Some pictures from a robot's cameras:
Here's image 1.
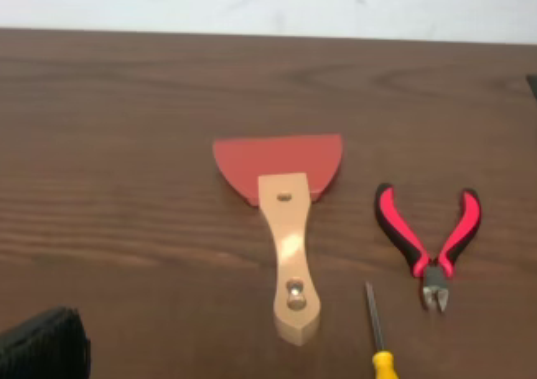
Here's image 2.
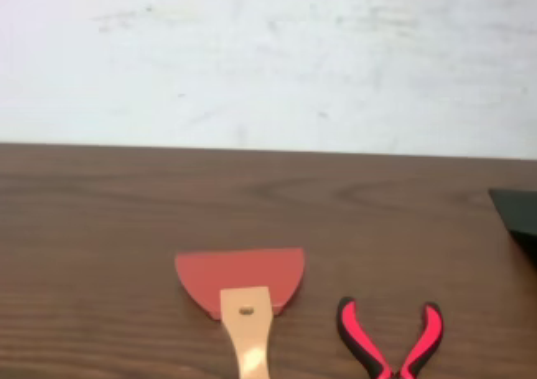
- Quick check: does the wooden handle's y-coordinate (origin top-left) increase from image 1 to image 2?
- yes
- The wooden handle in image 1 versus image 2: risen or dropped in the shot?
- risen
